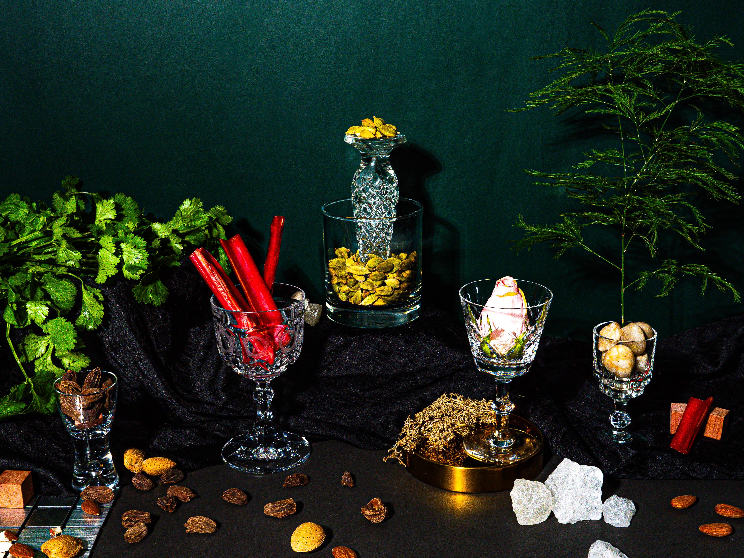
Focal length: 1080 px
Question: From this vantage point, how far off is pixel (181, 58)?
Options: 45.4 in | 28.8 in
Answer: 45.4 in

Question: what's the real distance the crystal goblet with rhubarb seen at (257, 347) to the crystal decanter stopper seen at (374, 193)
Options: 5.9 in | 10.9 in
Answer: 10.9 in

Question: What's the camera's distance to the crystal goblet with rhubarb seen at (257, 347)?
Options: 35.8 in | 70.6 in | 18.1 in
Answer: 35.8 in

Question: Give me the direct distance from the raw quartz rock seen at (576, 492) to the brass tray seen at (477, 471).
Options: 2.1 in | 0.9 in | 3.2 in | 1.3 in
Answer: 3.2 in

Question: How much distance separates the camera from the raw quartz rock seen at (576, 492)?
Options: 20.2 in | 33.0 in
Answer: 33.0 in

Question: What's the distance from my viewpoint to the brass tray seen at (477, 471)?
Options: 19.0 in | 34.2 in
Answer: 34.2 in

